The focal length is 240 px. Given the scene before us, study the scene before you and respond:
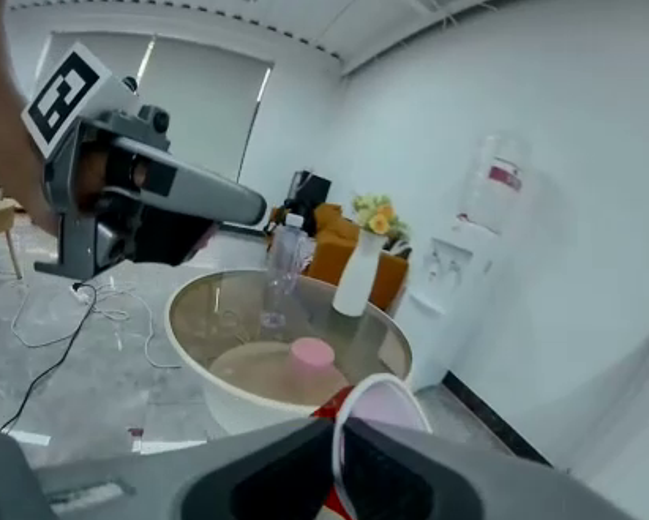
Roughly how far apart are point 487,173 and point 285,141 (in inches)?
126.07

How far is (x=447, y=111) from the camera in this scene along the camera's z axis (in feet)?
5.167

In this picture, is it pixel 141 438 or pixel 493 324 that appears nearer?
pixel 141 438

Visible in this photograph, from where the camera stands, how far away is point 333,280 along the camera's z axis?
148.3cm

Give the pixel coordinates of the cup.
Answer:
(384,402)

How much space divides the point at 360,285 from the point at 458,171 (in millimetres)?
1280

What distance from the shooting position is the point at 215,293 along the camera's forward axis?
0.602 meters

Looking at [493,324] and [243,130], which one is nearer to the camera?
[493,324]

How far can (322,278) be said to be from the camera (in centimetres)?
145.8

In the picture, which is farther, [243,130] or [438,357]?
[243,130]

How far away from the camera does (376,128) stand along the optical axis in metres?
2.417

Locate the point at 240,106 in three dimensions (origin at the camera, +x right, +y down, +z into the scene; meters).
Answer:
(-1.230, -2.268, 3.211)

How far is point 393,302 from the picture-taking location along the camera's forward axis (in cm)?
171.0

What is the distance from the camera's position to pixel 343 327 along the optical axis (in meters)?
0.611

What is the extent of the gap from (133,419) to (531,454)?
161.9 centimetres

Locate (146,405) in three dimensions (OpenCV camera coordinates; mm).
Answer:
(-612, 460, 608)

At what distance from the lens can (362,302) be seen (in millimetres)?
664

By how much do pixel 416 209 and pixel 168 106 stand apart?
356.3 cm
